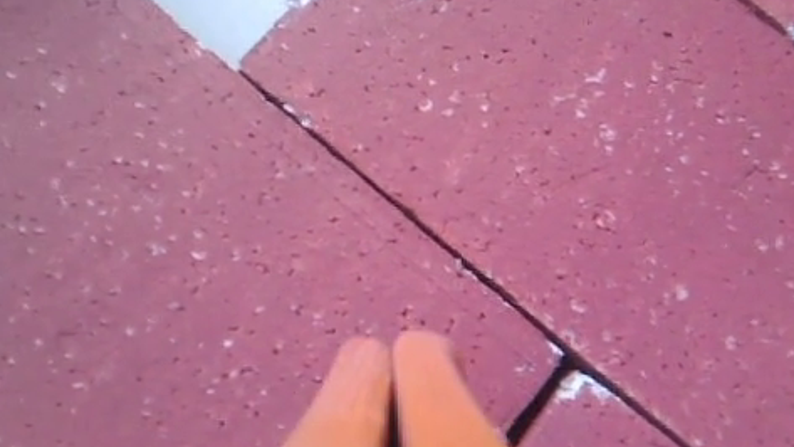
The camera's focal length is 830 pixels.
Given the gripper's current pointing direction, how far ahead of the fingertips is the paved brick at (632, 153)? In meters, please. Return JSON.
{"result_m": 0.125}
Does the paved brick at (632, 153) lie left or right of the jaws? Return JSON.
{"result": "right"}
